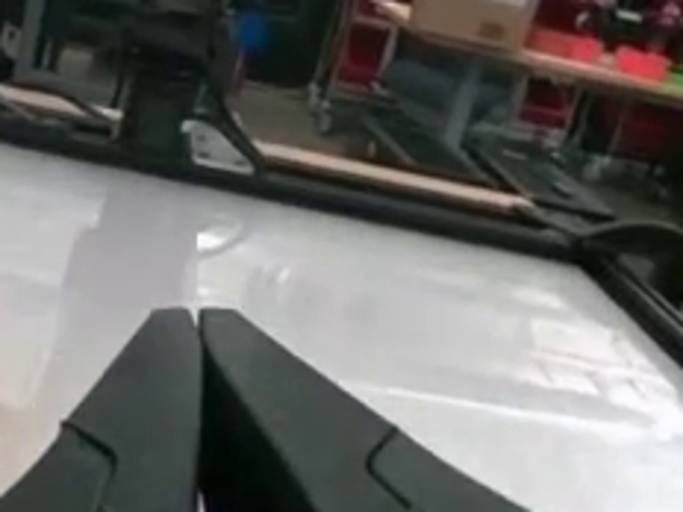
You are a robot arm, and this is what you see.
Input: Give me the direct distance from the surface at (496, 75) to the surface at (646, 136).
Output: 34.2 inches
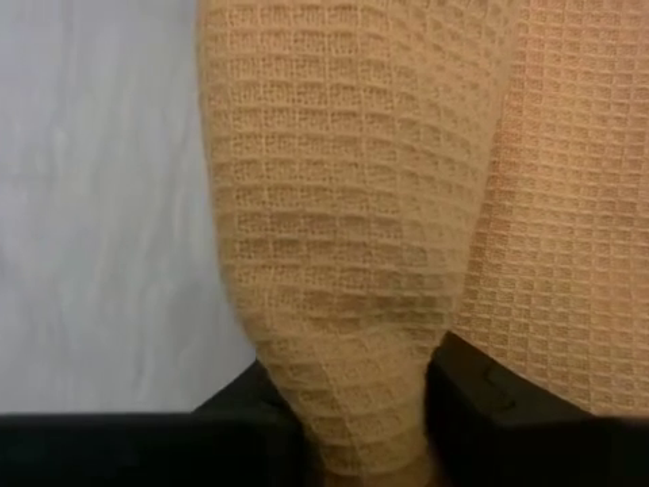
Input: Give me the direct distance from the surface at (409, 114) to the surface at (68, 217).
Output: 3.8 inches
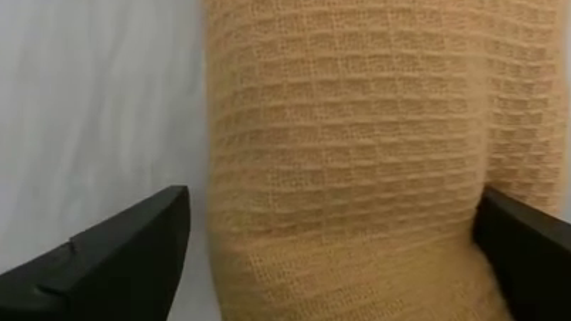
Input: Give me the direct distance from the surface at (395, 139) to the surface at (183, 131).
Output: 2.1 inches
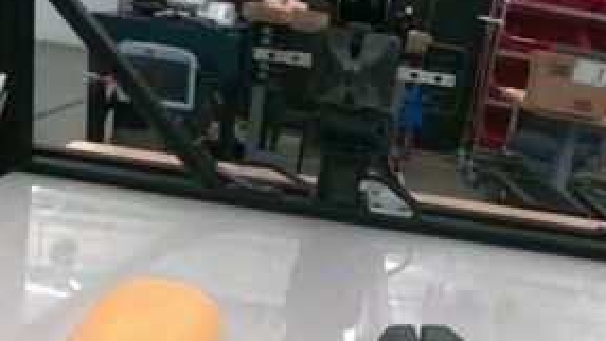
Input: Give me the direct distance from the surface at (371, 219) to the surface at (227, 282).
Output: 9.1 inches
